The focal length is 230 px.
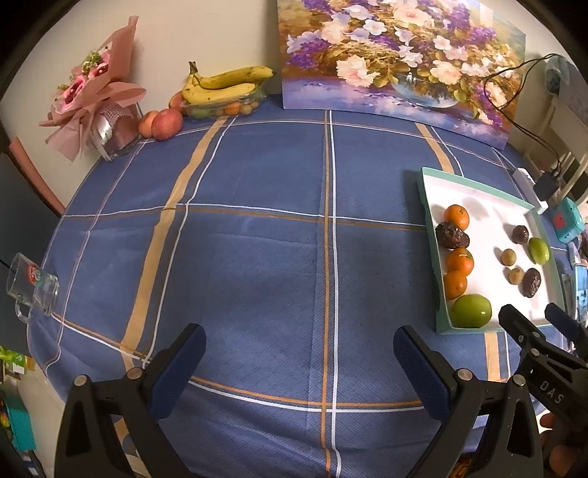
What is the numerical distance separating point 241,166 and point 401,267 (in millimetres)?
265

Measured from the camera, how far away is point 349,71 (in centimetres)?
32.3

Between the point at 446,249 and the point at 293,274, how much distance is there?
194mm

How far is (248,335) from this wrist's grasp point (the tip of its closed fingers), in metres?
0.101

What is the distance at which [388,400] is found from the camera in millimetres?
172

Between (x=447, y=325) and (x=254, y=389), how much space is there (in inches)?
7.70

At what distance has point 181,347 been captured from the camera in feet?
0.262

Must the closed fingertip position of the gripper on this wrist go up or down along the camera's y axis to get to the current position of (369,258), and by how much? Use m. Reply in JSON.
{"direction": "up", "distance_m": 0.035}

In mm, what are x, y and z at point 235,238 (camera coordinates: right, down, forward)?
(-74, -24, 260)

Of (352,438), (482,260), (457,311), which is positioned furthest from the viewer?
(482,260)

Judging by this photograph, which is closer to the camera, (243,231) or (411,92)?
(243,231)

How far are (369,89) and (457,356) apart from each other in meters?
0.480

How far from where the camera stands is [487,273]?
0.730 ft

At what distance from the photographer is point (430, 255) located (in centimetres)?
24.1

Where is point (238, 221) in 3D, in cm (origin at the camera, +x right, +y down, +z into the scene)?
(-7.3, -4.5, 27.0)

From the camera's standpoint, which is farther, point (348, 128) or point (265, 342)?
point (348, 128)

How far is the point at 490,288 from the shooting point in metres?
0.213

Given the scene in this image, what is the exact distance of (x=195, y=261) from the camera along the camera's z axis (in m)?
0.249

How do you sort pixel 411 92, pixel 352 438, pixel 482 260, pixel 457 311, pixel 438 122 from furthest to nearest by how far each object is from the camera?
1. pixel 438 122
2. pixel 411 92
3. pixel 482 260
4. pixel 457 311
5. pixel 352 438

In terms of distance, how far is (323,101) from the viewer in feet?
1.255

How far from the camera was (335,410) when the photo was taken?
0.565ft

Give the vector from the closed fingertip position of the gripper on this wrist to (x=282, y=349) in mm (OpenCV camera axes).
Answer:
(-14, 52, 72)

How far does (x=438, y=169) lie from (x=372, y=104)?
7.95 inches

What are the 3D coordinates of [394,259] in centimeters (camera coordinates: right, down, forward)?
(11.1, 0.1, 24.0)

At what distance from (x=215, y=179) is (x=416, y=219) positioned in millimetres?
290

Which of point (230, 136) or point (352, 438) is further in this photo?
point (230, 136)

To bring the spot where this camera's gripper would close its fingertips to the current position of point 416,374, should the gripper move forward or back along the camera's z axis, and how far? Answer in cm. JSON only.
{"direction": "back", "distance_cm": 5.3}
